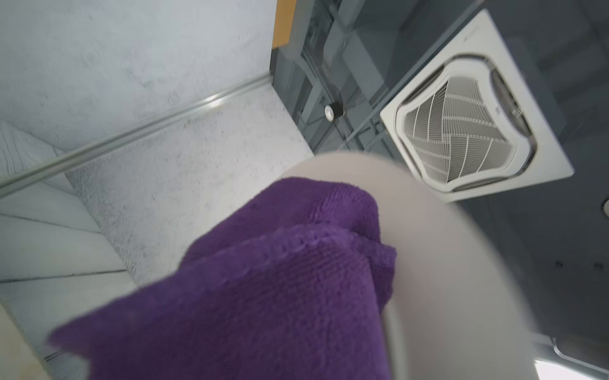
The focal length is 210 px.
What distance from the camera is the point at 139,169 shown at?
63.1 centimetres

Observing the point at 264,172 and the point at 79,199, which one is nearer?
the point at 79,199

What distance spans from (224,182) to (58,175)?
396 millimetres

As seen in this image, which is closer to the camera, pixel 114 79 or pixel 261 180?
pixel 114 79

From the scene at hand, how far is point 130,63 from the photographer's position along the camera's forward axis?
479 millimetres

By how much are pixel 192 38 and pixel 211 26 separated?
5.4 cm

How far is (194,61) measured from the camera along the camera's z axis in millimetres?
578

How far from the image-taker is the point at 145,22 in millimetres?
434

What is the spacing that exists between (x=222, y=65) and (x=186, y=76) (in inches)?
4.26

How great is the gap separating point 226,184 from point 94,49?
42.1cm

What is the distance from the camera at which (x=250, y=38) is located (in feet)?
2.029

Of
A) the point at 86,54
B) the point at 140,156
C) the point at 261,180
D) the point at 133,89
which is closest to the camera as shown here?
the point at 86,54

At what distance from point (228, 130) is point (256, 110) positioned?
13.2cm

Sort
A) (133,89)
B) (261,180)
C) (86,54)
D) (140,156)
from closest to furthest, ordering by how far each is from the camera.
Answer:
(86,54) < (133,89) < (140,156) < (261,180)

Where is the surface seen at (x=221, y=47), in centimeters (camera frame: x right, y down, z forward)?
(-24.5, -39.1, 58.9)

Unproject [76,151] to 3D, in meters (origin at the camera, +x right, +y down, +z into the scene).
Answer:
(-0.629, -0.118, 0.571)

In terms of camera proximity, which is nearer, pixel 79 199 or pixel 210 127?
pixel 79 199

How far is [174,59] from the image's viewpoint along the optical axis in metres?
0.539

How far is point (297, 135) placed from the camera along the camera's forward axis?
89.2 cm

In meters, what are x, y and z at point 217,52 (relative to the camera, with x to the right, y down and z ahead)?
(-0.257, -0.380, 0.591)

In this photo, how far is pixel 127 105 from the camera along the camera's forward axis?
565mm

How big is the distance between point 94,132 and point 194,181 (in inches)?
10.35

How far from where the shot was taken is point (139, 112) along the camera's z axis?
602 millimetres
